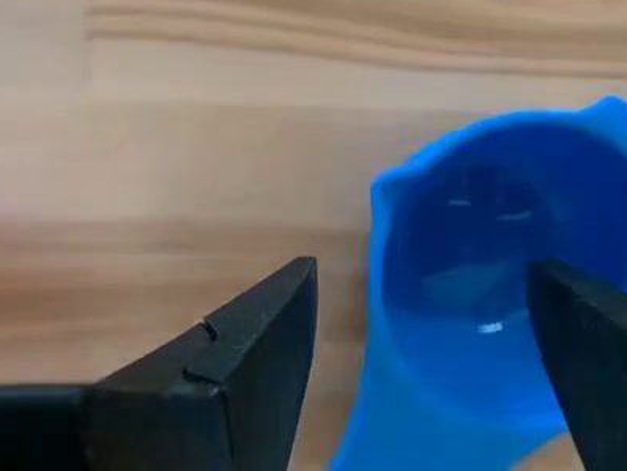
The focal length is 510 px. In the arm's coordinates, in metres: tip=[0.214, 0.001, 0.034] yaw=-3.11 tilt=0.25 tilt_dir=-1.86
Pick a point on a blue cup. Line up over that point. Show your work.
Blue cup: at (536, 186)
Spot straight below the gripper: (404, 235)
Gap right in the picture ~ 0.038 m
Gap up in the picture ~ 0.014 m
Picture right, in the arm's axes = (cos(yaw), sin(yaw)) = (cos(-3.11), sin(-3.11)) = (-1.000, -0.032)
Picture up, in the arm's axes = (-sin(yaw), cos(yaw)) = (0.032, -1.000)
Move = gap right * picture right + gap up * picture up = 0.038 * (-1.000, -0.032) + 0.014 * (0.032, -1.000) = (-0.038, -0.015) m
Target = tip + move = (0.214, 0.001) + (-0.038, -0.015) = (0.176, -0.014) m
Distance to move = sqrt((-0.038)**2 + (-0.015)**2) = 0.041 m
Lined up before the move (within 0.02 m)? 0.041 >= 0.02, so no
